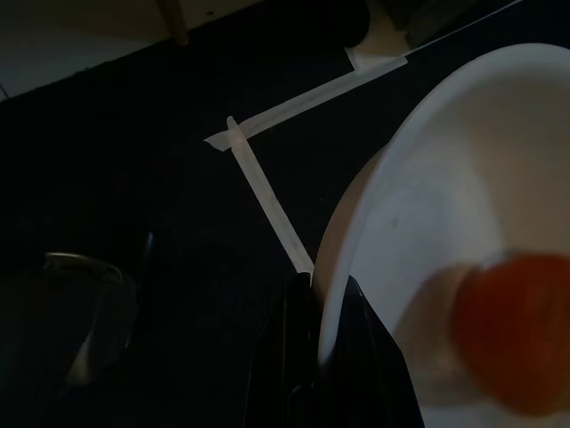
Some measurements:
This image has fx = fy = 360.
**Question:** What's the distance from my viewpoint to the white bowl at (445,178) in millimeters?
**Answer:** 129 mm.

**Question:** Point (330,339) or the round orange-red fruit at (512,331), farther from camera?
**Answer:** The round orange-red fruit at (512,331).

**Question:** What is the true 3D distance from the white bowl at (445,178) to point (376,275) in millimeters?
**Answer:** 44 mm.

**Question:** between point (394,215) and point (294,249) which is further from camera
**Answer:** Point (294,249).

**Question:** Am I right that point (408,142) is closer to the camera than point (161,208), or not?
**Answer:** Yep.

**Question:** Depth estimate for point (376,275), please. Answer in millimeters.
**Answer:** 121 mm.

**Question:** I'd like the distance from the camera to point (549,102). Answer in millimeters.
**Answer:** 103 mm.

